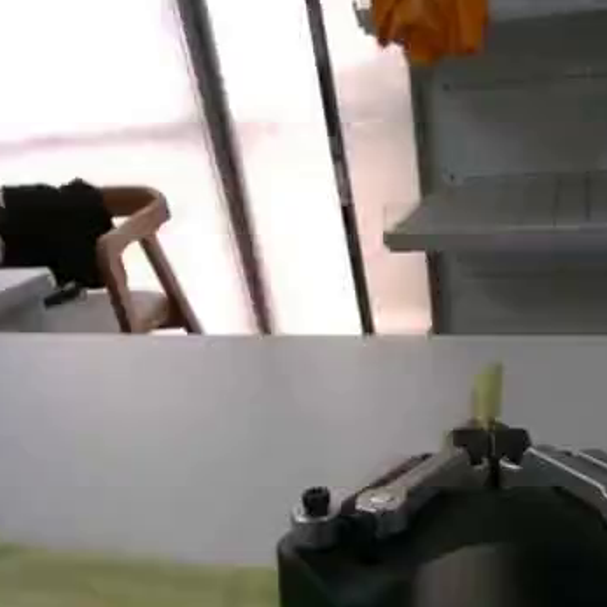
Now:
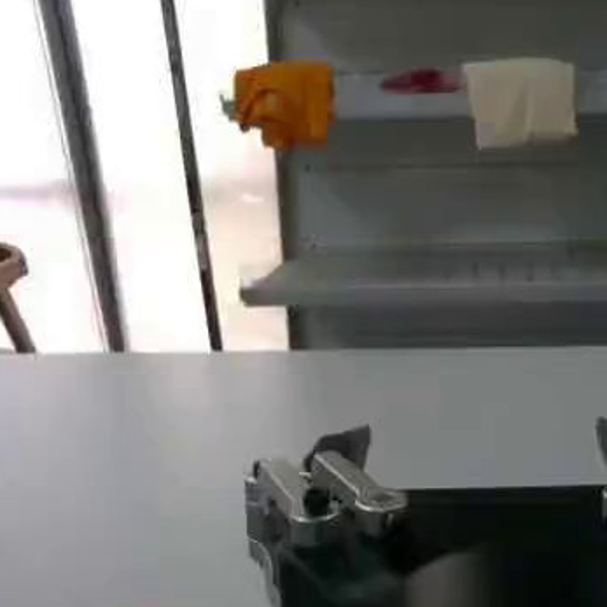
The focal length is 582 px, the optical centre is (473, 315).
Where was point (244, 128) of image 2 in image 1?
[382, 43]
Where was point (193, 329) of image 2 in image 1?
[334, 272]
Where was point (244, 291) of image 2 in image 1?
[387, 235]
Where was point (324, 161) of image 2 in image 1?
[465, 78]
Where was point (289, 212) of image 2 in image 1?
[426, 140]
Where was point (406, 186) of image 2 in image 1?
[561, 102]
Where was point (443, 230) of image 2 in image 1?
[604, 153]
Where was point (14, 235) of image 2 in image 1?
[154, 177]
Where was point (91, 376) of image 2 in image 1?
[247, 375]
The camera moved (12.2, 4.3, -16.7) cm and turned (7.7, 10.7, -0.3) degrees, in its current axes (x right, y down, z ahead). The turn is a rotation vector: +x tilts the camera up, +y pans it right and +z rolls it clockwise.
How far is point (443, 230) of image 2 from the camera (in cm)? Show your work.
Match in image 1: (604, 153)
Lens distortion: small
Without the rotation = (604, 153) rotated by (-7.7, -10.7, 0.3) degrees = (492, 238)
Shift in x = 492 - 443 = 49 px
Pixels from centre = 492 - 473 = 19 px
Depth = (focal length * move right - pixels from centre * move ahead) / shift = (582 * 12.2 - 19 * (-16.7)) / 49 = (7100.4 - (-317.3)) / 49 = 7417.7 / 49 = 151.4 cm
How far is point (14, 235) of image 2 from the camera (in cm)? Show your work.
Match in image 1: (154, 177)
Lens distortion: too large to triangulate
Estimated depth ~ 180.4 cm
